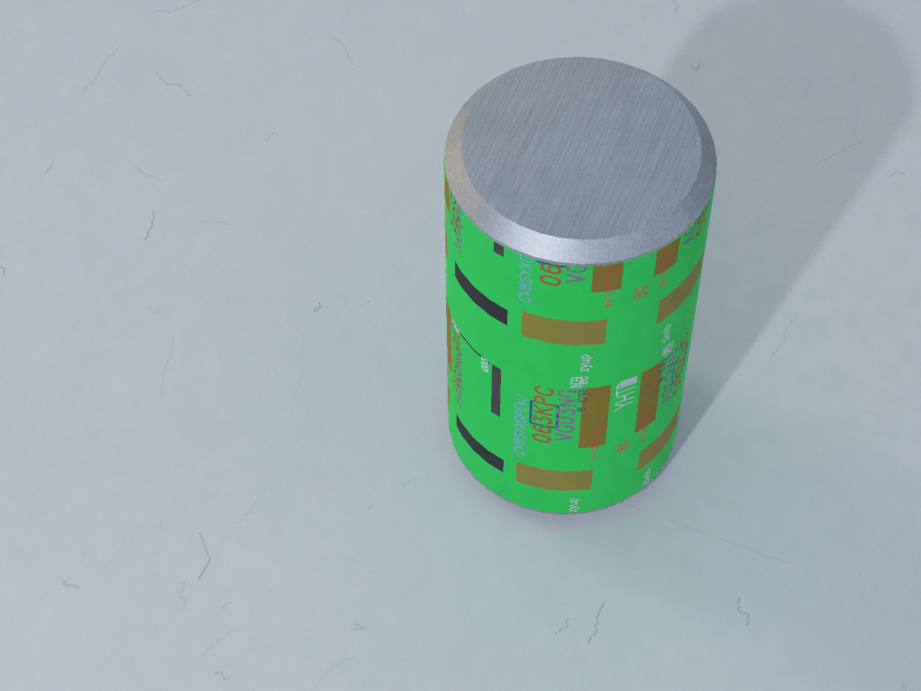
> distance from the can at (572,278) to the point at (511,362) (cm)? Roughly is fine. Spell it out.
four centimetres
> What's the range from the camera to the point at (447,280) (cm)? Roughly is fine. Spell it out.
fifty-two centimetres
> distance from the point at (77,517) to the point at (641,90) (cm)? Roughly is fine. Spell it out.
twenty centimetres
